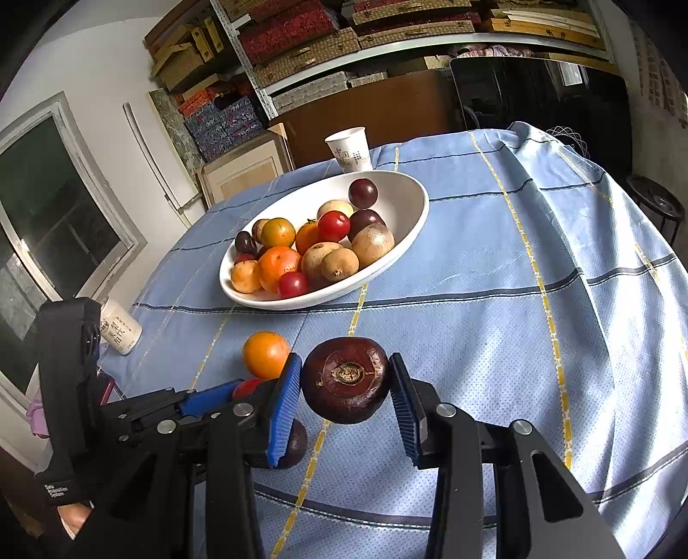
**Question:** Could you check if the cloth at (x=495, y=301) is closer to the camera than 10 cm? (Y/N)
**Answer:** N

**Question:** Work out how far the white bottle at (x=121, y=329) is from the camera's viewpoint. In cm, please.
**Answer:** 31 cm

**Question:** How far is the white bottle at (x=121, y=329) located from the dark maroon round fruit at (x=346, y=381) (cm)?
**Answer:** 41 cm

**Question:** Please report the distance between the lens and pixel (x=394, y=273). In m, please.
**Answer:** 0.24 m

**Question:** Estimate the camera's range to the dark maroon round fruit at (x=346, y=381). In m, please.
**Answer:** 0.11 m

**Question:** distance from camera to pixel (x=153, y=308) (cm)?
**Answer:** 39 cm

